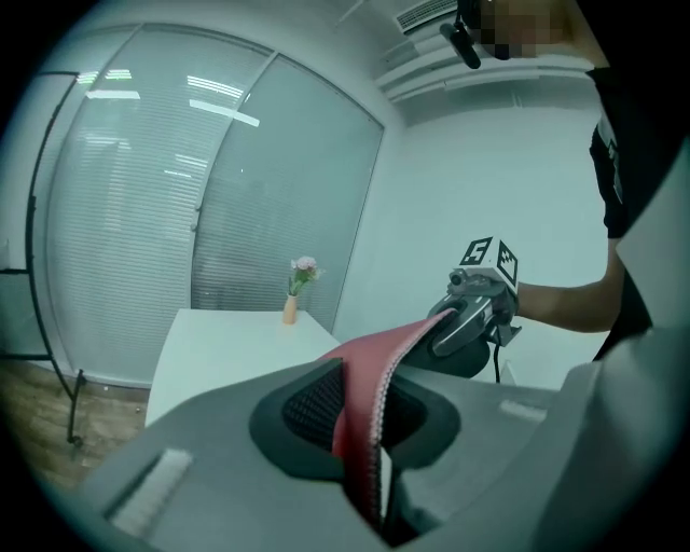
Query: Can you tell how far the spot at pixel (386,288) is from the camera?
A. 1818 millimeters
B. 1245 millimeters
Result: B.
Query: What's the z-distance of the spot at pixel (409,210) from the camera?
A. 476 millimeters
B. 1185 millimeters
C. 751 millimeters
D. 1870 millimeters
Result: B.
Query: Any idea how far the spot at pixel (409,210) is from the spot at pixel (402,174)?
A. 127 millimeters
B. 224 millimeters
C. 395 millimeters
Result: C.
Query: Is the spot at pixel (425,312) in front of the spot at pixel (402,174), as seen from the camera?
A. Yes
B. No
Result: A.
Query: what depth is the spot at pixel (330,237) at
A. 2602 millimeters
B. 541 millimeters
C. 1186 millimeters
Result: C.
